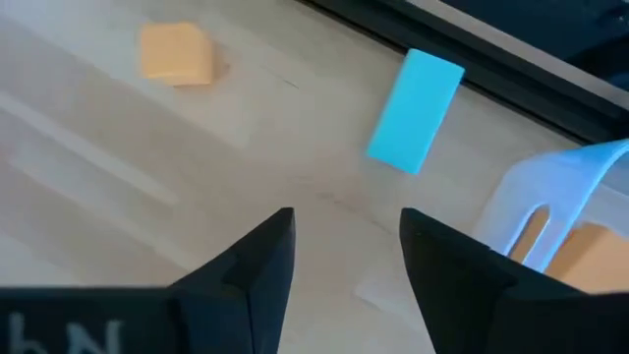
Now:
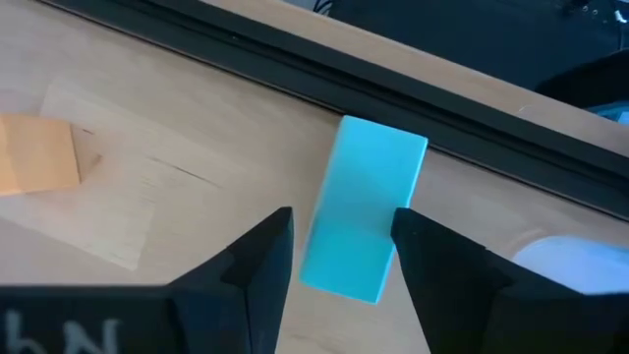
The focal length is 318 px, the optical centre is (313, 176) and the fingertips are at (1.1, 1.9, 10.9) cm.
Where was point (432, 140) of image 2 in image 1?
[467, 72]
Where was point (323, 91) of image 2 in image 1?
[395, 32]
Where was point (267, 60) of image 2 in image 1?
[358, 6]
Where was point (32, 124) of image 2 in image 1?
[187, 31]
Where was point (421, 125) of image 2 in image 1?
[461, 60]
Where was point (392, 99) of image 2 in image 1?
[442, 43]
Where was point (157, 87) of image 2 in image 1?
[275, 20]
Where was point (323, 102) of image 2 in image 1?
[395, 38]
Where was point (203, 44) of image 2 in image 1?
out of view
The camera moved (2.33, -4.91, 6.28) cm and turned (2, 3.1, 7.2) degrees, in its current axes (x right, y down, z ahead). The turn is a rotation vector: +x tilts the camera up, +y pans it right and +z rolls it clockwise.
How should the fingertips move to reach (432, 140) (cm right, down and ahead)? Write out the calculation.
Same point in image 1: (467, 72)
Lens distortion: small
Corrected for the turn = (467, 72) rotated by (-2, -3.1, -7.2) degrees = (432, 70)
Shift in y = 70 - 140 = -70 px
Pixels from centre = 70 - 176 = -106 px
Depth = (focal length * move down - pixels from centre * move ahead) / shift = (318 * (-4.91) - (-106) * 6.28) / (-70) = (-1561.38 - (-665.68)) / (-70) = -895.7 / (-70) = 12.8 cm
Right of the camera = (x - centre x) * depth / focal length = (432 - 313) * 12.8 / 318 = 4.8 cm
Down from the camera = (y - centre y) * depth / focal length = (140 - 176) * 12.8 / 318 = -1.4 cm
Offset = (right, down, depth) - fingertips = (4.8, -1.4, 12.8) - (1.1, 1.9, 10.9) = (3.7, -3.3, 1.9) cm
Would closing now pinch that exact spot? no
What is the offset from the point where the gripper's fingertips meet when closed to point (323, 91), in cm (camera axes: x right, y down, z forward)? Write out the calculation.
Same point in image 1: (395, 32)
Lens distortion: small
Corrected for the turn = (395, 32) rotated by (-2, -3.1, -7.2) degrees = (358, 39)
Shift in y = 39 - 91 = -52 px
Pixels from centre = 39 - 176 = -137 px
Depth = (focal length * move down - pixels from centre * move ahead) / shift = (318 * (-4.91) - (-137) * 6.28) / (-52) = (-1561.38 - (-860.36)) / (-52) = -701.02 / (-52) = 13.5 cm
Right of the camera = (x - centre x) * depth / focal length = (323 - 313) * 13.5 / 318 = 0.4 cm
Down from the camera = (y - centre y) * depth / focal length = (91 - 176) * 13.5 / 318 = -3.6 cm
Offset = (right, down, depth) - fingertips = (0.4, -3.6, 13.5) - (1.1, 1.9, 10.9) = (-0.7, -5.5, 2.6) cm
Would closing now pinch that exact spot? no
